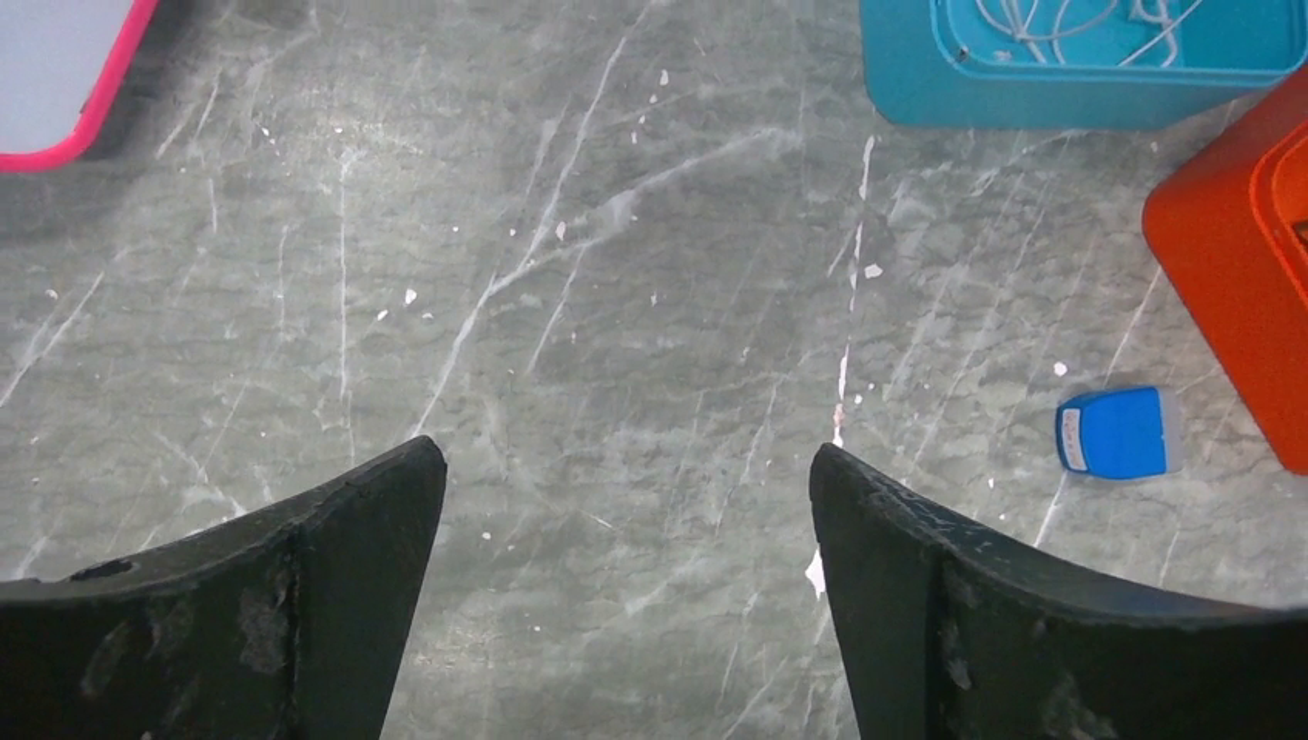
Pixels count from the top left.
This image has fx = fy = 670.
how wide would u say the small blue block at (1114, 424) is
5.8 cm
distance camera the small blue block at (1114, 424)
31.2 cm
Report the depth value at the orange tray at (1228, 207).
30.1 cm
